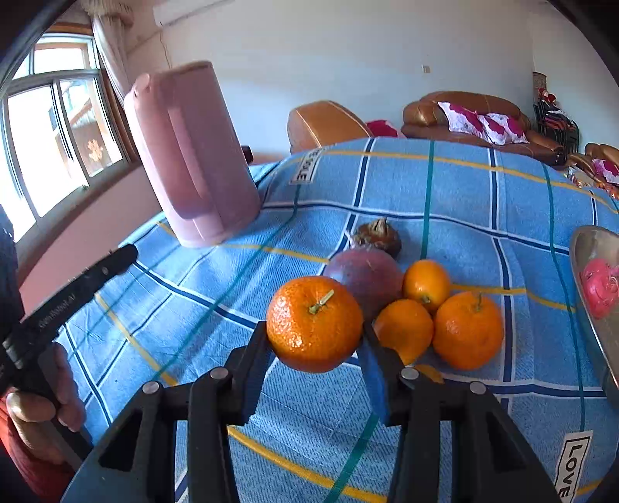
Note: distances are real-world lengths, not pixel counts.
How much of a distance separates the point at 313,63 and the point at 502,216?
7.660 feet

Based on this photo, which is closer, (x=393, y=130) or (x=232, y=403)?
(x=232, y=403)

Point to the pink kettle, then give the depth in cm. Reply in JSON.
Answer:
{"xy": [190, 155], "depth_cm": 21.0}

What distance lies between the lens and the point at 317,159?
11.36 inches

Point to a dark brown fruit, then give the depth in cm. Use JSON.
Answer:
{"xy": [379, 234], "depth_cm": 19.4}

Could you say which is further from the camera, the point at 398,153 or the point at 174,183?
the point at 398,153

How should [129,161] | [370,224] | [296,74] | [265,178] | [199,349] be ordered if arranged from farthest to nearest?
[296,74], [129,161], [265,178], [370,224], [199,349]

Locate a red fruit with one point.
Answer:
(600, 286)

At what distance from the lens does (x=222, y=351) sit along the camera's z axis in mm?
164

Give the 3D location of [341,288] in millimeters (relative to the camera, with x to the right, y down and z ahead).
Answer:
(14, 10, 108)

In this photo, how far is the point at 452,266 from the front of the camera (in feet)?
0.585

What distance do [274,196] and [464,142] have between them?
192.7 cm

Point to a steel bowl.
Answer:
(580, 248)

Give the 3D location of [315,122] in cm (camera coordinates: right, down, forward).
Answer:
(1.5, -73.1, 104.5)

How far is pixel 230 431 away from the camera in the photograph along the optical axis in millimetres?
116

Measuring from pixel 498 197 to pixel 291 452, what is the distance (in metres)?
0.292

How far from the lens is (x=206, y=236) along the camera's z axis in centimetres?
27.8

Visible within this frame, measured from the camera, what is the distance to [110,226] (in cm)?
129.5

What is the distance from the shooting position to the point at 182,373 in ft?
0.500

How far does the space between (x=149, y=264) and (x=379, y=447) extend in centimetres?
33.5

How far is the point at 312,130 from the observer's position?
1.033m

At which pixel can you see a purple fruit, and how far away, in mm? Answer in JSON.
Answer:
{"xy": [364, 277], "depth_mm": 139}
